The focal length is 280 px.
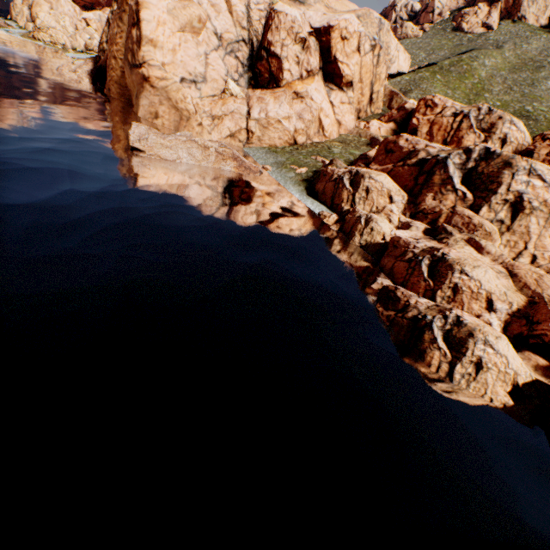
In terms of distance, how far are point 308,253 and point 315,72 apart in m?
39.7

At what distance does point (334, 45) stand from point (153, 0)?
26.1 meters

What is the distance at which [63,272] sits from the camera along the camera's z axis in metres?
10.6

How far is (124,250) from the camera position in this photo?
12.8m

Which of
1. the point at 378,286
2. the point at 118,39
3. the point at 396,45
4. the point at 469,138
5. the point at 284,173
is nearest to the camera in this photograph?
the point at 378,286

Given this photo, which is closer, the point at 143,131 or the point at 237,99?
the point at 143,131

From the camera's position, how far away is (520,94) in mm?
64312

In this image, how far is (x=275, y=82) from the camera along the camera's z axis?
43.3 metres

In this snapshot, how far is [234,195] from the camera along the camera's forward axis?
2280 centimetres

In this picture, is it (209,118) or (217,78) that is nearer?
(209,118)

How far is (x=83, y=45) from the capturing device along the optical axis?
73.4 metres

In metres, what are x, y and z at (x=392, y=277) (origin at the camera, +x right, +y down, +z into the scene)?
(7.93, 0.15, 18.59)

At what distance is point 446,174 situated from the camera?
73.6 ft

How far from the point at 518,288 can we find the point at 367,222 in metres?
10.3

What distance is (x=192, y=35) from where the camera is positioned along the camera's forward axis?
38.2m

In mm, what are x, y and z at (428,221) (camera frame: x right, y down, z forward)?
(12551, -4395, 22500)

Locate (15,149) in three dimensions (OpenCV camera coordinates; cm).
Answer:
(-1681, -814, 1778)

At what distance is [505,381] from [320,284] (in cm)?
923

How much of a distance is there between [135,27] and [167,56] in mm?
4154

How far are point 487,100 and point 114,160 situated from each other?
79.8m

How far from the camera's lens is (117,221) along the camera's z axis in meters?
14.6

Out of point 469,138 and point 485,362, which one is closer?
point 485,362

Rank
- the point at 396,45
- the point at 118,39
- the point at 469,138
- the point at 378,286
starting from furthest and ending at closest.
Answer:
the point at 396,45
the point at 469,138
the point at 118,39
the point at 378,286
